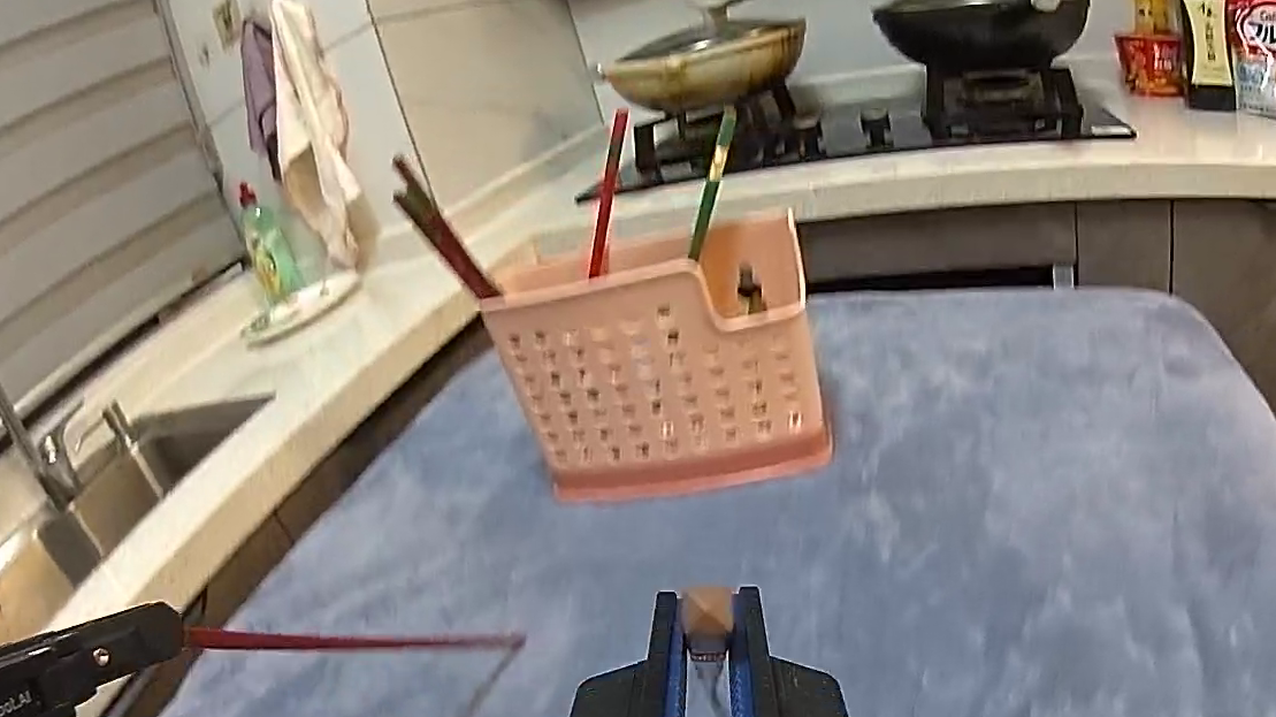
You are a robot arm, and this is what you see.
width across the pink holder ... 0.180 metres
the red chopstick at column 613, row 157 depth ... 0.411 metres
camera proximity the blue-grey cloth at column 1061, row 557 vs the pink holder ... the blue-grey cloth
